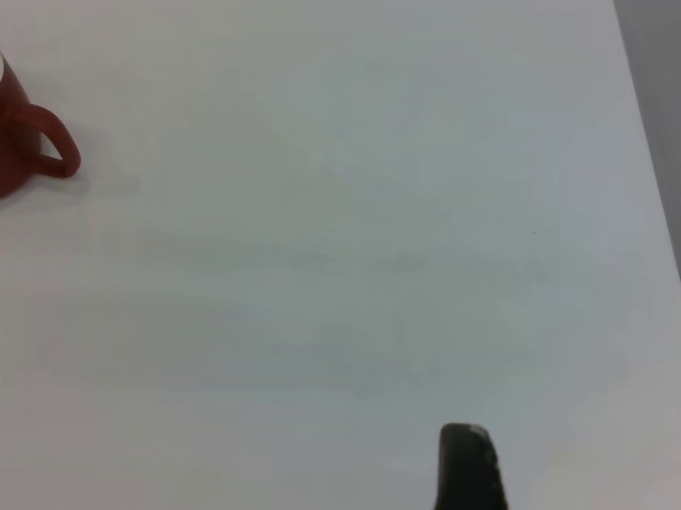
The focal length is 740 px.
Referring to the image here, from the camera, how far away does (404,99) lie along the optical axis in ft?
2.062

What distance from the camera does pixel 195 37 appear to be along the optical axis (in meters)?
0.644

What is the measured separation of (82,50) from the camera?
624 millimetres

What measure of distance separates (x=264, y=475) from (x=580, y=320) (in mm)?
248

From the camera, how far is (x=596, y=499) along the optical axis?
0.470m

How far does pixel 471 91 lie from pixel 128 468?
40.6 cm

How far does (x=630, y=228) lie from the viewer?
1.902 feet

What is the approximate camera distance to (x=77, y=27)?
63.7 centimetres

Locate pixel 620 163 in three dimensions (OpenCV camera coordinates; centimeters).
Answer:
(22.8, -7.4, 61.2)

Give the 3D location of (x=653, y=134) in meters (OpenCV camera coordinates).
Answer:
(0.366, -0.142, 0.884)

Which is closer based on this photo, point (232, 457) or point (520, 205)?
point (232, 457)

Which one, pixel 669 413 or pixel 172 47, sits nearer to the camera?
pixel 669 413

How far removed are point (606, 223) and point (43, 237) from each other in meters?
0.418

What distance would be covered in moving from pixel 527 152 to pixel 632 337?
0.565 feet

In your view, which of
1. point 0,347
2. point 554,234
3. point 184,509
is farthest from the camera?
point 554,234

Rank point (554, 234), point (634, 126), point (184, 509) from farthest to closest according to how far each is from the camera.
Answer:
1. point (634, 126)
2. point (554, 234)
3. point (184, 509)

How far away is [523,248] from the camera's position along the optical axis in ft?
1.846

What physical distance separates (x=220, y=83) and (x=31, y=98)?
14.6 centimetres

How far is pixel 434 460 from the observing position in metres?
0.474

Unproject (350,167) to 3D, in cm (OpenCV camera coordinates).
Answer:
(0.8, -6.9, 58.7)

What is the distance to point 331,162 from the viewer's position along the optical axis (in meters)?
0.589

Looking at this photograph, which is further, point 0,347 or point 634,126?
point 634,126

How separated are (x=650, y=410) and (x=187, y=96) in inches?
16.54
